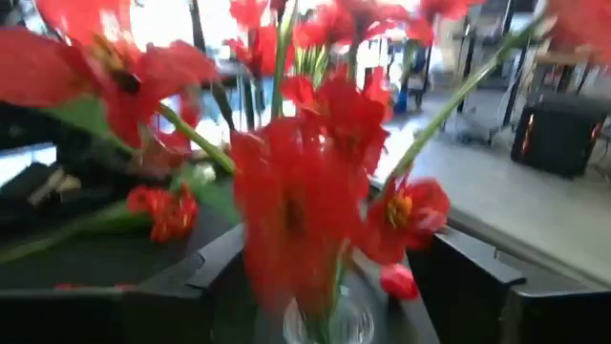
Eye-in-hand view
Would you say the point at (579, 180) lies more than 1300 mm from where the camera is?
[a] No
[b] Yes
[b]
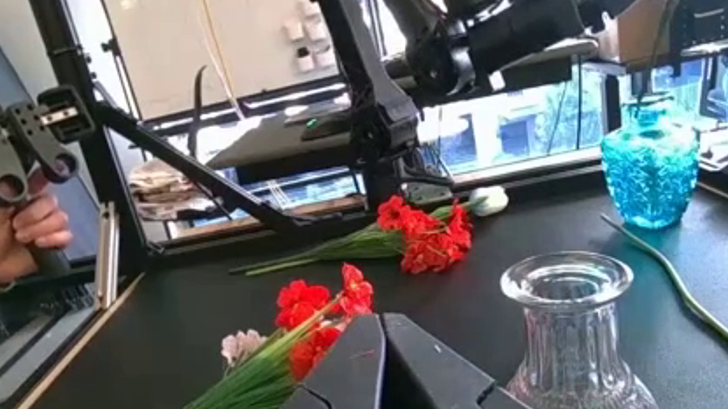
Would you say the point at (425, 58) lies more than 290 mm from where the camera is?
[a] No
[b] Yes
[b]
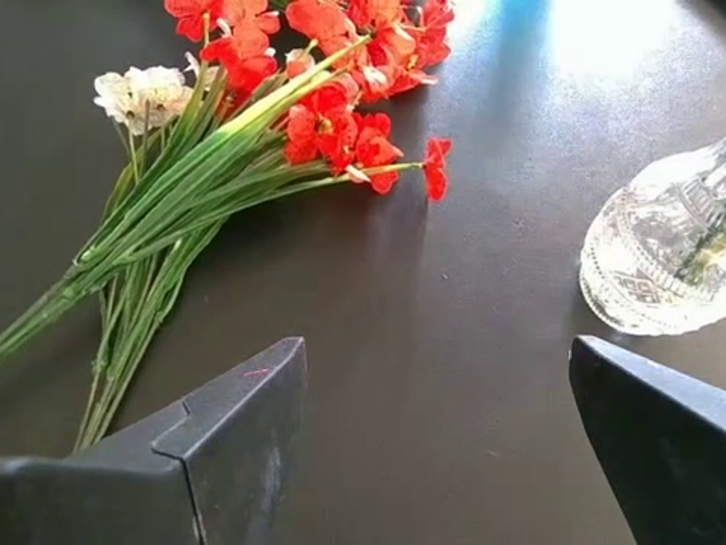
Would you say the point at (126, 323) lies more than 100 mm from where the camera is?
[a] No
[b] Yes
[b]
